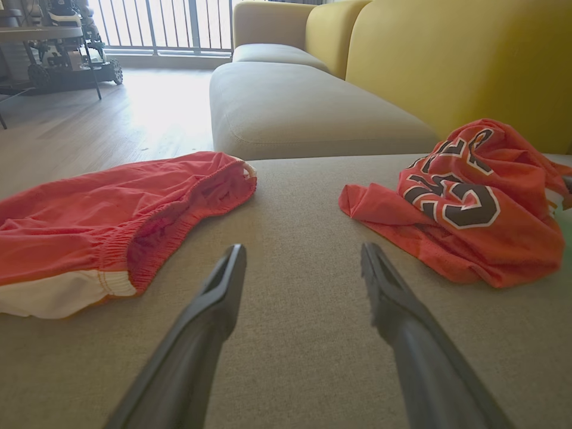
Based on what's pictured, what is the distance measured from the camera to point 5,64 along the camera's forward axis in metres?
2.388

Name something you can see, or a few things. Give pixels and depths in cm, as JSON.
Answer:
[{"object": "yellow sofa", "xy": [456, 53], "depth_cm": 73.8}]

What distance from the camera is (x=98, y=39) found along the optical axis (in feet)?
8.149

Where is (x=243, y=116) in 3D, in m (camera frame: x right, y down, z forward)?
(-0.101, -0.239, 0.726)

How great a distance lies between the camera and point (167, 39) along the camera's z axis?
348.0 cm

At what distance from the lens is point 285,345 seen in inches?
7.43

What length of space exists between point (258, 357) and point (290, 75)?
1.217 m

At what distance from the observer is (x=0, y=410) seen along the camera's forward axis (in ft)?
0.514

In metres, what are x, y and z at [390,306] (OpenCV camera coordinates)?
(0.028, 0.025, 0.077)

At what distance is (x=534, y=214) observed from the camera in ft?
0.746

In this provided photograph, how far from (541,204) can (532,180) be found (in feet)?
0.071

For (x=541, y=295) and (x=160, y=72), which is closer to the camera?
(x=541, y=295)

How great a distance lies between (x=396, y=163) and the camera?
440mm

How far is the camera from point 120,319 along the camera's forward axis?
8.00 inches

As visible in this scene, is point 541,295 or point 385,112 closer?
point 541,295

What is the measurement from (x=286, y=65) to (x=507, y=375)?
1.482 metres

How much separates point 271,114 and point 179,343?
705 mm
